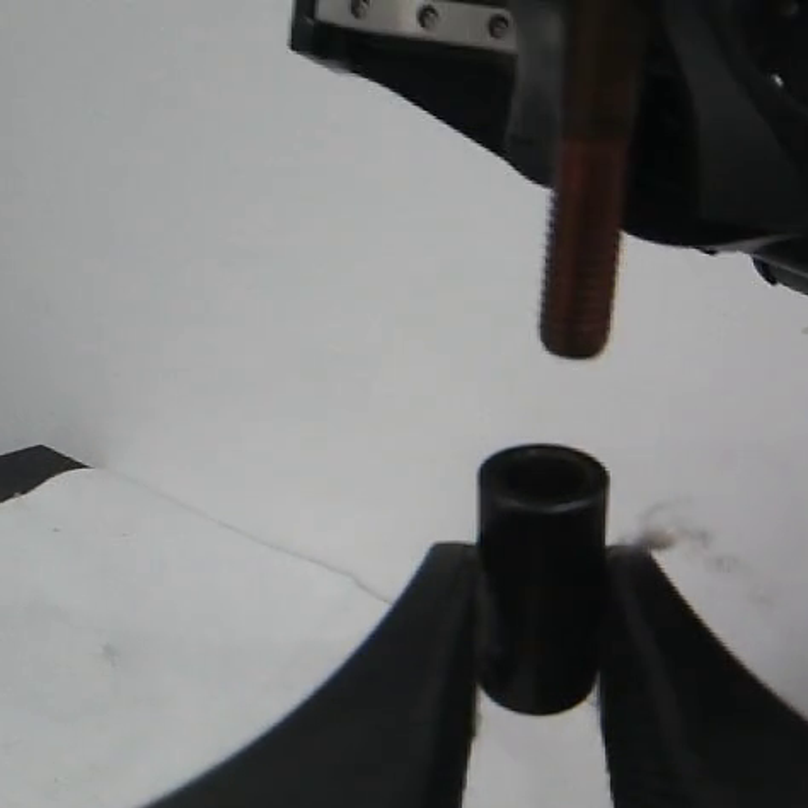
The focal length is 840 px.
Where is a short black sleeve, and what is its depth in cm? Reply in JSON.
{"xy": [542, 573], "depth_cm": 10.8}
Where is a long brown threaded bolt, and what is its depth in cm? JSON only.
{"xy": [582, 207], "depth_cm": 10.9}
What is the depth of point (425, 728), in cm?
7.5
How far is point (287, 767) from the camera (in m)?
0.07
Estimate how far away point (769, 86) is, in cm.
12.7
